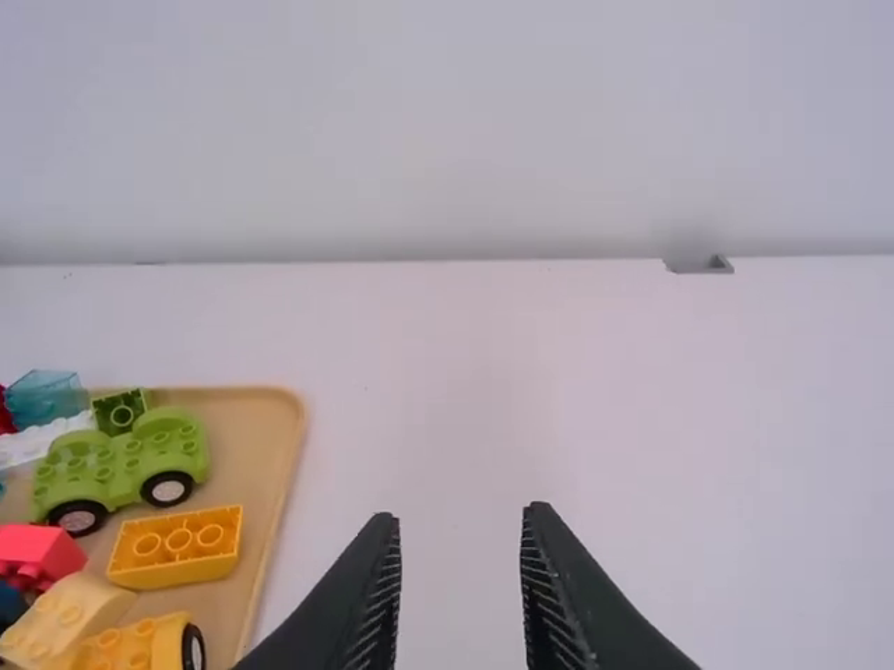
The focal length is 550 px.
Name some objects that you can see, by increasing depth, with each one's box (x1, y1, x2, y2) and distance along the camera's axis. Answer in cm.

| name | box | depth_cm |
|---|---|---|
| yellow toy brick | [0, 572, 137, 670] | 26.2 |
| red toy brick | [0, 525, 87, 592] | 27.2 |
| yellow toy brick | [106, 505, 243, 590] | 28.5 |
| green toy car | [32, 406, 210, 537] | 32.4 |
| white toy brick | [0, 410, 96, 473] | 35.7 |
| dark green toy brick | [91, 388, 149, 437] | 36.5 |
| red toy brick | [0, 385, 17, 436] | 37.2 |
| clear blue toy brick | [6, 370, 88, 431] | 37.4 |
| wooden tray | [0, 387, 306, 670] | 37.7 |

